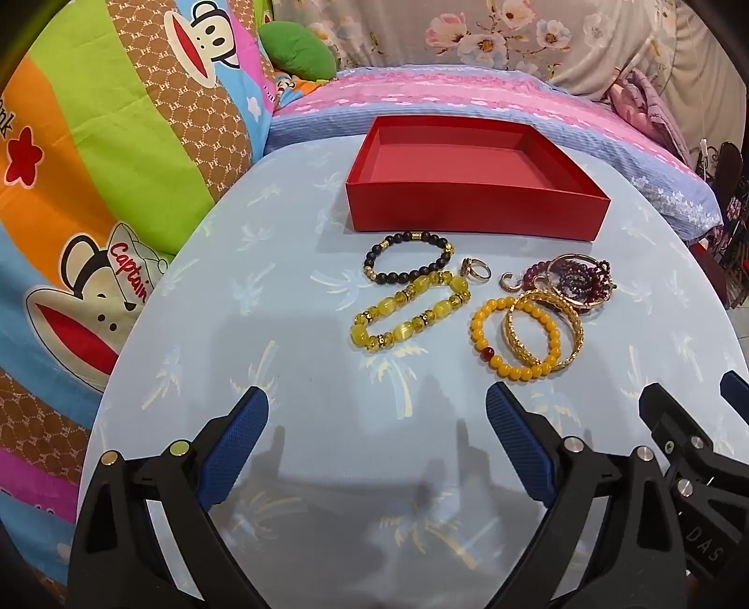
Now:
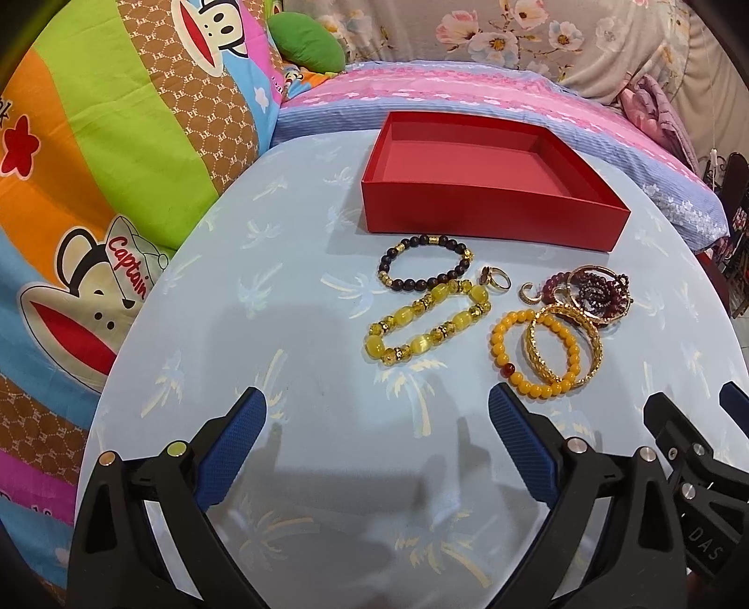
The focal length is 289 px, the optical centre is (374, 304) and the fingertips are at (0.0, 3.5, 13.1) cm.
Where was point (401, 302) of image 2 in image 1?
[384, 294]
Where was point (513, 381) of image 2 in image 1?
[493, 364]
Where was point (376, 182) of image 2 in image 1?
[361, 184]
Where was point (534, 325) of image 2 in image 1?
[513, 311]
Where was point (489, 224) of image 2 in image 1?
[472, 218]
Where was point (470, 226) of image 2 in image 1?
[453, 221]
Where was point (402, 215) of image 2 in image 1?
[387, 213]
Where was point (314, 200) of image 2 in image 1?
[305, 205]
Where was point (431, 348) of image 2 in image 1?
[413, 335]
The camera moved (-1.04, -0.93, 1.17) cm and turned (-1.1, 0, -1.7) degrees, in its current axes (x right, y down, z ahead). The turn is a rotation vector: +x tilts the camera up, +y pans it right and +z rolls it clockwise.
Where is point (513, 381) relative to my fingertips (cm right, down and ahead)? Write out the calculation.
In image 1: (493, 364)
Lens distortion: too large to triangulate
Depth ≈ 14.9 cm
Right of the camera ≈ 8.1 cm
Down from the camera ≈ 4.5 cm
From the fingertips = (right, down, depth) - fingertips = (8.1, 4.5, 14.9) - (0.0, 3.5, 13.1) = (8.1, 1.0, 1.8) cm
If I closed now, would that point be between the fingertips? no
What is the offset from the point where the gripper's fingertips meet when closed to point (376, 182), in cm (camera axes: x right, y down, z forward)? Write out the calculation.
In image 1: (361, 184)
Lens distortion: too large to triangulate
Depth ≈ 20.1 cm
Right of the camera ≈ 0.1 cm
Down from the camera ≈ -9.0 cm
From the fingertips = (right, down, depth) - fingertips = (0.1, -9.0, 20.1) - (0.0, 3.5, 13.1) = (0.1, -12.5, 7.0) cm
If I closed now, would that point be between the fingertips? no
